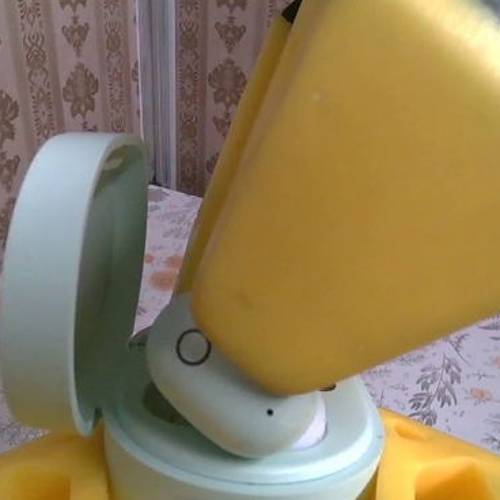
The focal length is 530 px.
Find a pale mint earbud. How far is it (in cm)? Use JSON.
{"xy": [250, 421], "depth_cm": 5.7}
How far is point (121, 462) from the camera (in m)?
0.063
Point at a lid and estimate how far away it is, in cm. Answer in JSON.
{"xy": [72, 265], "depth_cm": 5.3}
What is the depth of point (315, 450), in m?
0.062
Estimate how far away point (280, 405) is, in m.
0.057
